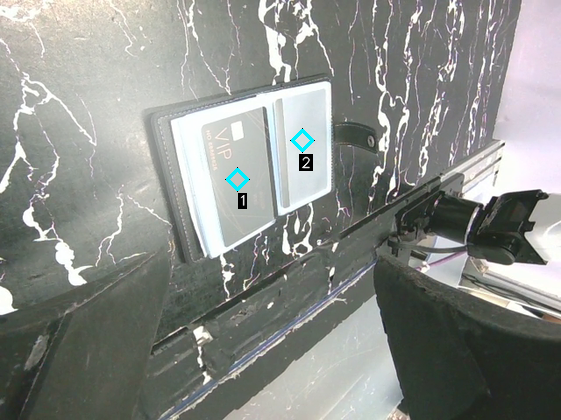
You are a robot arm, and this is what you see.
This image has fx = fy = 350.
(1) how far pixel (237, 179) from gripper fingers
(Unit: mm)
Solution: 92
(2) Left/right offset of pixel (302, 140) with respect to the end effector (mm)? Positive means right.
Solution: 23
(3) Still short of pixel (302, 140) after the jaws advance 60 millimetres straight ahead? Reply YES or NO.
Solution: YES.
